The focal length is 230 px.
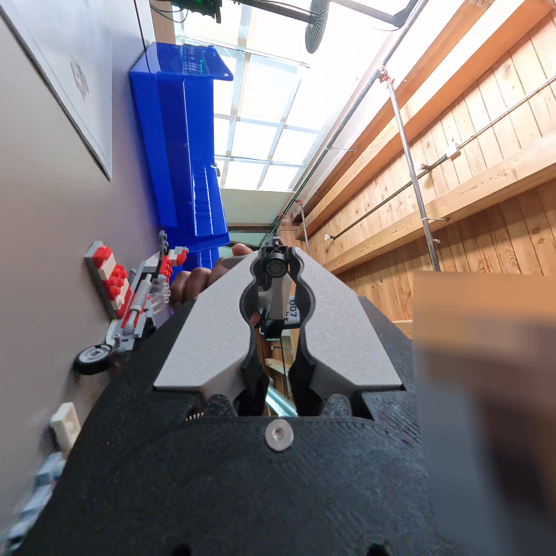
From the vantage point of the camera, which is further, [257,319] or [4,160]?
[257,319]

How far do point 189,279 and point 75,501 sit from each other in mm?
221

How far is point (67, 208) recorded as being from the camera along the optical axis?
10.6 centimetres

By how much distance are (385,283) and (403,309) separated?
18.63 inches

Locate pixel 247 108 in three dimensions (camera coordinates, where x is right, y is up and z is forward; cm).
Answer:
(-39.0, 218.2, 300.3)

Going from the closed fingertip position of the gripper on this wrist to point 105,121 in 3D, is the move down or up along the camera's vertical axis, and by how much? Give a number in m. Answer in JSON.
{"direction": "up", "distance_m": 0.090}

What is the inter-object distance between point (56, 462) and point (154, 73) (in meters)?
0.316

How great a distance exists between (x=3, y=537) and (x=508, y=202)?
3.030 m

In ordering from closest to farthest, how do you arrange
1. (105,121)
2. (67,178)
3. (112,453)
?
(112,453)
(67,178)
(105,121)

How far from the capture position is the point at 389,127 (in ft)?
9.500

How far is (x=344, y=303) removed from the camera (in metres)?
0.092

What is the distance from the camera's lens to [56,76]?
0.104 m

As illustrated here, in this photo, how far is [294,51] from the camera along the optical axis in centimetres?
242.6

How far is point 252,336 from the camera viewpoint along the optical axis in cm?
7.8

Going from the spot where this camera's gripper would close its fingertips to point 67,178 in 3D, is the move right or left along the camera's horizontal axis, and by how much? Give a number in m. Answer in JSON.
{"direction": "left", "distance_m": 0.098}

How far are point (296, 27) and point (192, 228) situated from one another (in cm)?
300.3

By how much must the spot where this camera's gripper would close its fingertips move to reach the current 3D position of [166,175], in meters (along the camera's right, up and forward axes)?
(-0.145, 0.116, 0.150)

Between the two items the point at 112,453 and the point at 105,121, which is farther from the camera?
the point at 105,121

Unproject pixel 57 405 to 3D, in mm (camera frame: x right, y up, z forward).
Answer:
(-86, -50, 91)

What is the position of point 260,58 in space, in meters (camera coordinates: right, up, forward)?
(-0.187, 2.315, 2.455)

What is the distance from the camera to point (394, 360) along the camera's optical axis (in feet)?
0.232

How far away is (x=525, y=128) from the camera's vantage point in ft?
6.401

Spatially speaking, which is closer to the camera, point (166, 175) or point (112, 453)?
point (112, 453)

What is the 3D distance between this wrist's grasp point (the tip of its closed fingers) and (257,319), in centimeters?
10.2

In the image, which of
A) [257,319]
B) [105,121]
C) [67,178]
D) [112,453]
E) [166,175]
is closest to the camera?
[112,453]

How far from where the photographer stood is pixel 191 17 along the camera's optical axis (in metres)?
2.057

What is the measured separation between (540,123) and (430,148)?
0.972m
